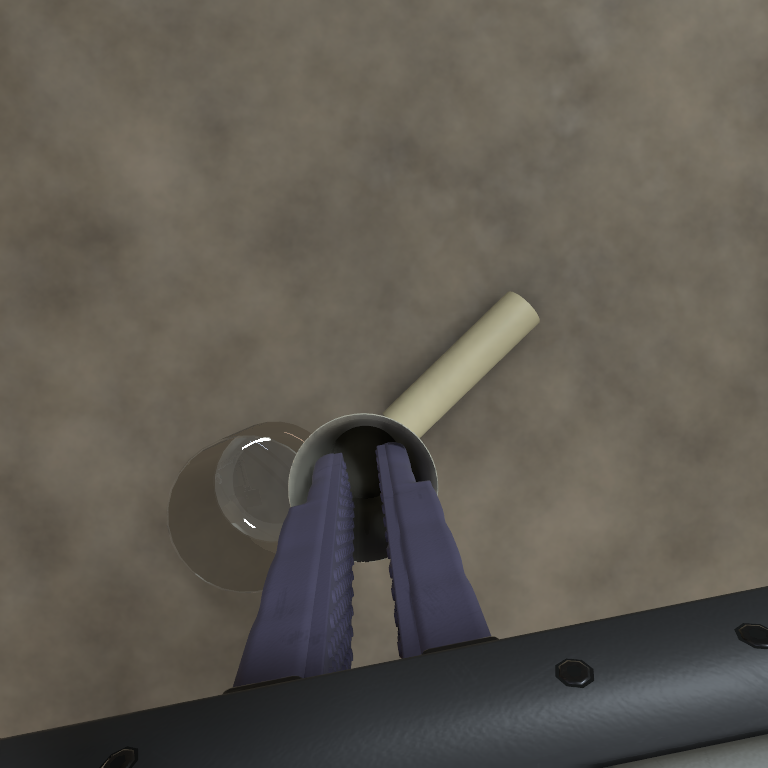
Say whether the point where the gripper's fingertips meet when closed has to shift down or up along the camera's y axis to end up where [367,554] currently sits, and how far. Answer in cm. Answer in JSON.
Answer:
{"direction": "down", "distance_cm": 2.6}

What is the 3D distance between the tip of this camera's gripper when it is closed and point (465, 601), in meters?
0.110

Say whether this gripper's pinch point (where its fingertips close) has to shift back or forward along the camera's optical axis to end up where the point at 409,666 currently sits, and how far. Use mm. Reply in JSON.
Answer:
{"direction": "back", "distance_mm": 135}

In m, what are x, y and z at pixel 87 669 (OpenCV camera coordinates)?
(-0.201, 0.194, 0.341)

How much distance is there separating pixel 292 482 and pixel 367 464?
5.7 centimetres

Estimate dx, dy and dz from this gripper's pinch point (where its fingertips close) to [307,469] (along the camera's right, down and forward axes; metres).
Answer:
(-0.023, -0.003, -0.005)

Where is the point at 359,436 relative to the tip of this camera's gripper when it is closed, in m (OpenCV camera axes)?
(-0.004, -0.013, 0.030)

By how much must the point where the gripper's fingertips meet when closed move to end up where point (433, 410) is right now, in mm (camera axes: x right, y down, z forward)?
(39, -21, 113)

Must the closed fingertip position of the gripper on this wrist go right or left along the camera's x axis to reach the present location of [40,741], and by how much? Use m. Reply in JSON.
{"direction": "left", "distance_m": 0.039}

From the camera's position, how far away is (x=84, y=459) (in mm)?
338

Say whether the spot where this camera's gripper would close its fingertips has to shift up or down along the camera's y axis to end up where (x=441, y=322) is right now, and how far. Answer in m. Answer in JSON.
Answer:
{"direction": "up", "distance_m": 0.080}

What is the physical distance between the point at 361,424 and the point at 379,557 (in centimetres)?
6.0

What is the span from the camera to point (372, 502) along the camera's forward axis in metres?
0.231

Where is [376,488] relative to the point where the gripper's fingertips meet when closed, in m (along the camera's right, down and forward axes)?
(0.004, 0.012, 0.031)

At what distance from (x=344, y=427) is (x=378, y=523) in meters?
0.042

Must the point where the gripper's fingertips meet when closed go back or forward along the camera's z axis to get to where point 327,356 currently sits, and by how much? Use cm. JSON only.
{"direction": "forward", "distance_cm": 13.7}

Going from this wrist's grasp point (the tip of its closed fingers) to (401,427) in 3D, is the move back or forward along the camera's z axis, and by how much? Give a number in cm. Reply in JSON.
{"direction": "back", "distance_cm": 2.0}

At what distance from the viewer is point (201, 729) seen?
2.60 inches

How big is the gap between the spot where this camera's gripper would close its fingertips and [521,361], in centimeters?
18.2

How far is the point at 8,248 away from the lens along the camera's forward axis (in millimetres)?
334
